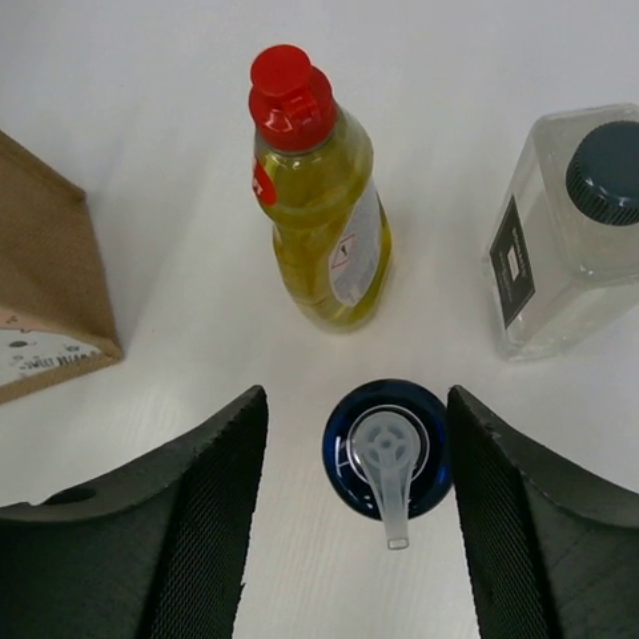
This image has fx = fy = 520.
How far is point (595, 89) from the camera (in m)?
0.389
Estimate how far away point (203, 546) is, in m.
0.089
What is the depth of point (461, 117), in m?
0.392
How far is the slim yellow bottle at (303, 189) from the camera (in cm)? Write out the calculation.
True span ≈ 4.9 cm
Opposite edges: (257, 199), (370, 175)
Span in the image = √((370 − 257)² + (199 − 175)²) = 116 px
Distance = focal length × true span ÷ span in the image = 520 × 4.9 ÷ 116 = 22.0 cm
